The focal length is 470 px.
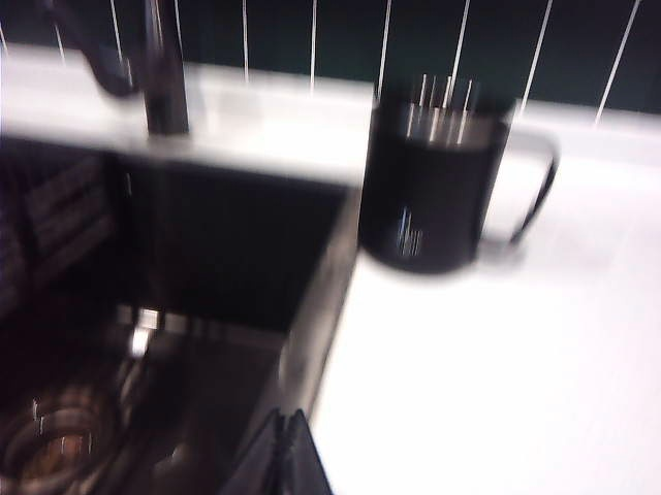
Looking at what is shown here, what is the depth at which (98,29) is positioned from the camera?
21.48 inches

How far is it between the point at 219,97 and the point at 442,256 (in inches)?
14.42

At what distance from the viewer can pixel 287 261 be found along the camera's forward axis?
0.474 meters

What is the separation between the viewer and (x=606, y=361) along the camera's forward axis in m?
0.254

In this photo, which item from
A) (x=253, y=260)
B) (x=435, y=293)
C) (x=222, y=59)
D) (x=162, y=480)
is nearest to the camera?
(x=435, y=293)

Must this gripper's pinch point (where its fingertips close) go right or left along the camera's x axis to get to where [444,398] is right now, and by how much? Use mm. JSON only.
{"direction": "right", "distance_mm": 61}

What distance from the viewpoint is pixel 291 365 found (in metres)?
0.230

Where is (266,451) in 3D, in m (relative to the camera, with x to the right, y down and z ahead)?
(-0.012, 0.036, 0.083)

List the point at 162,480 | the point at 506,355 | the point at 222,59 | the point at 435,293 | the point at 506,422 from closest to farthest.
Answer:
the point at 506,422 < the point at 506,355 < the point at 435,293 < the point at 162,480 < the point at 222,59

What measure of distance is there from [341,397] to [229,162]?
0.928 ft

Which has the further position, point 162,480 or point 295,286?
point 295,286

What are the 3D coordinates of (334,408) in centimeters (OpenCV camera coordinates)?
(-0.1, 7.5, 21.7)

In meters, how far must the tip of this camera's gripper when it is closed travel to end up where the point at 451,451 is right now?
0.132

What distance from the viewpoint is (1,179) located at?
468 millimetres

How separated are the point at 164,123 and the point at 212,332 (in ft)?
0.764

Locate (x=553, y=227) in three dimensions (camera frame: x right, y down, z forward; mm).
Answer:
(175, -15, 382)

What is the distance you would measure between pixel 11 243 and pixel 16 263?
0.017 metres

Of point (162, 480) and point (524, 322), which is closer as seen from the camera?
point (524, 322)

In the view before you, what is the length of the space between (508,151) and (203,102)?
13.90 inches

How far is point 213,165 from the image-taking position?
1.442ft

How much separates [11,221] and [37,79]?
0.312 metres

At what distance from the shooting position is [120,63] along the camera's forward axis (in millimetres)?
411

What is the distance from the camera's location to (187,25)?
525 millimetres

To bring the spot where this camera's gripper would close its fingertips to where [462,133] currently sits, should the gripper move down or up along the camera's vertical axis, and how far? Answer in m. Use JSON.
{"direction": "up", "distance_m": 0.099}

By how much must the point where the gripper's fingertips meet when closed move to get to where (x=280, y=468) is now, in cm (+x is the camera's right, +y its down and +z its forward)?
(-0.1, 0.2, -1.2)

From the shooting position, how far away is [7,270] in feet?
1.191

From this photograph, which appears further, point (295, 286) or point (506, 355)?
point (295, 286)
